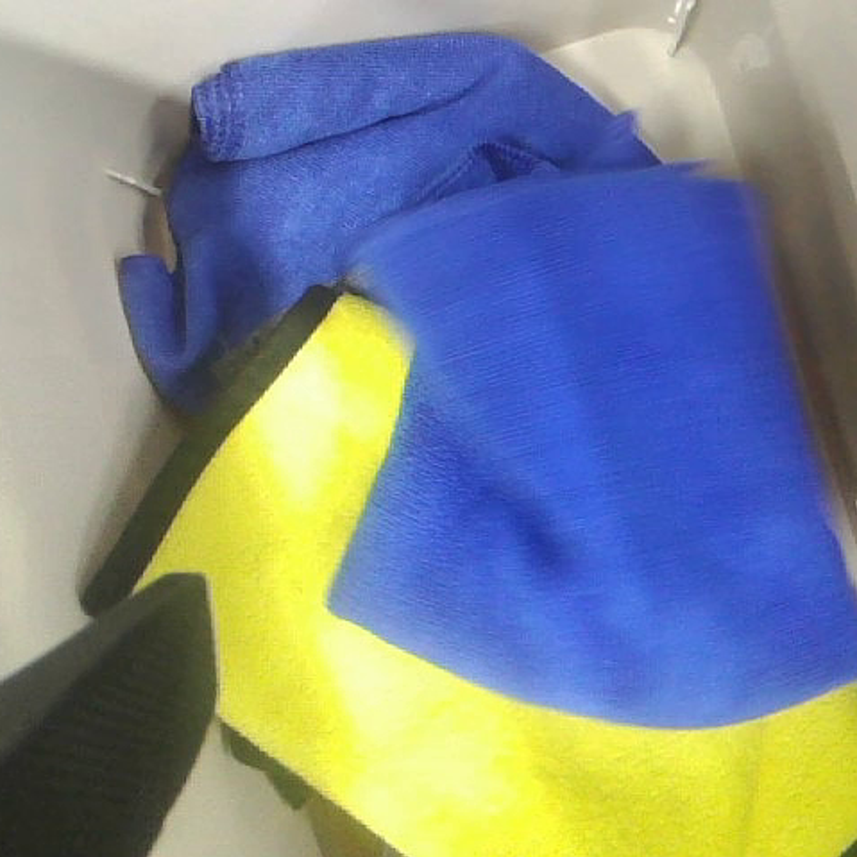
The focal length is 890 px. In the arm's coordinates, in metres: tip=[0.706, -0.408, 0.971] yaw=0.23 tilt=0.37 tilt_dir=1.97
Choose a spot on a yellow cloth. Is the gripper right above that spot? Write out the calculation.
Yellow cloth: pixel (301, 503)
Going straight down, the gripper lands at: (549, 517)
Error right in the picture ≈ -0.074 m
Error up in the picture ≈ 0.001 m
Picture right, in the arm's axes = (cos(yaw), sin(yaw)) = (cos(0.23), sin(0.23)) = (0.974, 0.228)
Picture up, in the arm's axes = (-sin(yaw), cos(yaw)) = (-0.228, 0.974)
Move = error right × picture right + error up × picture up = -0.074 × (0.974, 0.228) + 0.001 × (-0.228, 0.974) = (-0.072, -0.016) m
Goal = tip + move = (0.706, -0.408) + (-0.072, -0.016) = (0.634, -0.424) m
Length of the move = √((-0.072)² + (-0.016)²) = 0.074 m
Lined up (within 0.02 m)? 0.074 ≥ 0.02, so no
